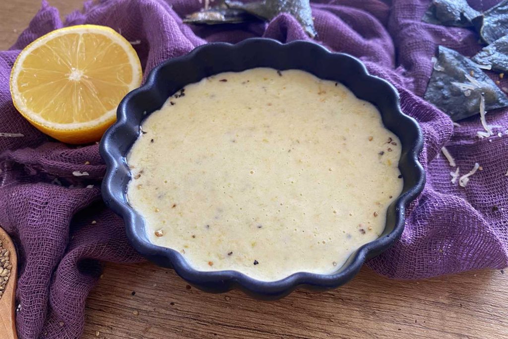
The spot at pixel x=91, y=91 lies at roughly 32.3 cm from the camera.
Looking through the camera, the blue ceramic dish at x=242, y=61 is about 32.7 cm away.
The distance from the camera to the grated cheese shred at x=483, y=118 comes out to 33.1 cm.
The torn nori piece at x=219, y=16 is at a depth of 35.4 cm.
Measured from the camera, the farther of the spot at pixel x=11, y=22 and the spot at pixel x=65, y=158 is the spot at pixel x=11, y=22.
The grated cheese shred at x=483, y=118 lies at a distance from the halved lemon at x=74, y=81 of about 19.0 cm.
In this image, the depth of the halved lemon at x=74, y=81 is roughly 32.3 cm.
